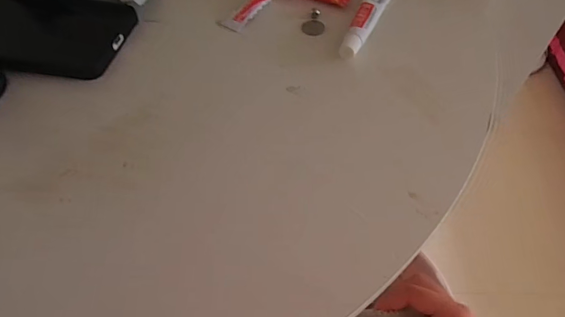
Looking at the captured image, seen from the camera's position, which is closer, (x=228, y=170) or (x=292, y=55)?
(x=228, y=170)

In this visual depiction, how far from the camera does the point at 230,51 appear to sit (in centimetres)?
29.2

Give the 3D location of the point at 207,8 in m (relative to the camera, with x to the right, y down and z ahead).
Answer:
(-0.062, -0.127, 0.319)

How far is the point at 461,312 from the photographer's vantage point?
28.6cm

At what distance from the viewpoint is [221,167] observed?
0.253m

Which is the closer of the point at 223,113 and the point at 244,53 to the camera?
the point at 223,113

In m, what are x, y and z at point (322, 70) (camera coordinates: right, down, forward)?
(0.030, -0.067, 0.278)

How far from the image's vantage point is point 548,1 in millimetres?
378

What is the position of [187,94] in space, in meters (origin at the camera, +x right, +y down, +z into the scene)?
(-0.065, -0.045, 0.267)

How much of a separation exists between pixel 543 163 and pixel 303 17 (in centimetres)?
196.8

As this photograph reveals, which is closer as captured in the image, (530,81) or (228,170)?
(228,170)

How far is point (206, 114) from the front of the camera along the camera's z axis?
0.851ft

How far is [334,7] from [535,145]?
1962 millimetres

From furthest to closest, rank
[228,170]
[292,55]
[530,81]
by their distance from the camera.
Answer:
[530,81] > [292,55] > [228,170]

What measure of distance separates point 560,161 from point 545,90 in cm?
44.9

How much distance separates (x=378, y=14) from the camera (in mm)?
302

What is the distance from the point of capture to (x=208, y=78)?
27.7 cm

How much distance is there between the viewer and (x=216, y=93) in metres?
0.270

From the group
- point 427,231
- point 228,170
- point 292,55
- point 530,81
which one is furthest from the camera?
point 530,81

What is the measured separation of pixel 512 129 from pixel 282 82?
2.042m

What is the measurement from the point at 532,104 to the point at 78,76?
2176 millimetres

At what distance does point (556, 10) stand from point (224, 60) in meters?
0.366

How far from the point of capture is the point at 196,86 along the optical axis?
27.2 centimetres
